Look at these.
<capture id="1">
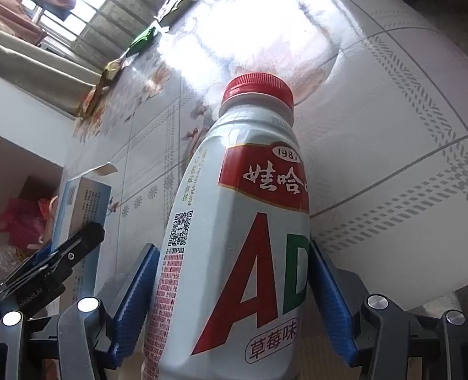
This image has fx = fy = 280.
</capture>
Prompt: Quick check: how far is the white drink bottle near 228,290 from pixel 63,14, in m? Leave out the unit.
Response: 2.144

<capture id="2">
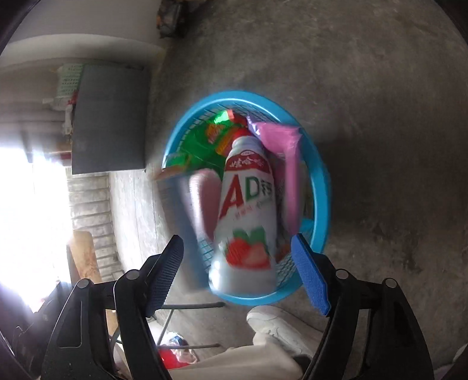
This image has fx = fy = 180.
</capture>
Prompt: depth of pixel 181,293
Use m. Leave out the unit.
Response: 0.742

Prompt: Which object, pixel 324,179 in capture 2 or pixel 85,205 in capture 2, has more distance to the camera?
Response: pixel 85,205 in capture 2

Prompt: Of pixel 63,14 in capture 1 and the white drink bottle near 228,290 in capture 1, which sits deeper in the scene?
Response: pixel 63,14 in capture 1

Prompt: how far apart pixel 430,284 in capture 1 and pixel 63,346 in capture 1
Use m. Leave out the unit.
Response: 0.132

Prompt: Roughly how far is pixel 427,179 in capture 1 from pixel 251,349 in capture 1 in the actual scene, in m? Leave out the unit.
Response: 0.105

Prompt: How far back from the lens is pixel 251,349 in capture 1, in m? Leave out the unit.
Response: 0.075

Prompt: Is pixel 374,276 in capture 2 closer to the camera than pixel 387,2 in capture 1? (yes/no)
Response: no

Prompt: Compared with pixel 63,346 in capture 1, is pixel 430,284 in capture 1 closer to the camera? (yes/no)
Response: no

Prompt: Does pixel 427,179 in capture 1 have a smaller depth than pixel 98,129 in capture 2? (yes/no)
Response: yes

